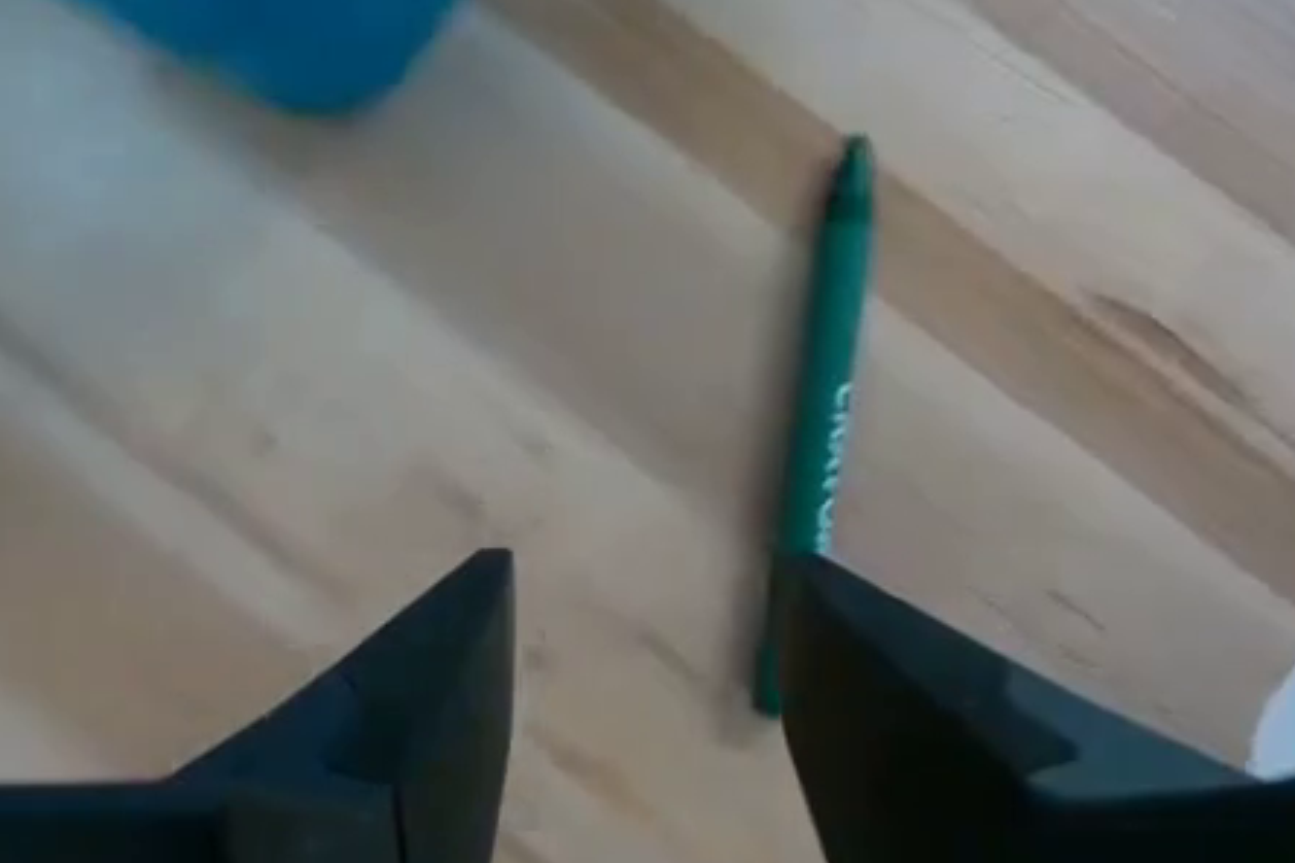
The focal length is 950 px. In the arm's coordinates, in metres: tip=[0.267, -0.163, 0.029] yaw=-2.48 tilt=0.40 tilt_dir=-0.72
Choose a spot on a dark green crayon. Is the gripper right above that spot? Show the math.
Dark green crayon: pixel (815, 453)
Where the gripper would land: (649, 550)
Gap right in the picture ≈ 0.025 m
Gap up in the picture ≈ 0.015 m
Picture right, in the arm's axes = (cos(yaw), sin(yaw)) = (cos(-2.48), sin(-2.48)) = (-0.789, -0.614)
Picture up, in the arm's axes = (-sin(yaw), cos(yaw)) = (0.614, -0.789)
Move = gap right × picture right + gap up × picture up = 0.025 × (-0.789, -0.614) + 0.015 × (0.614, -0.789) = (-0.011, -0.027) m
New position = tip + move = (0.267, -0.163) + (-0.011, -0.027) = (0.256, -0.190) m
Length of the move = √((-0.011)² + (-0.027)²) = 0.029 m
Lined up (within 0.02 m)? 0.029 ≥ 0.02, so no
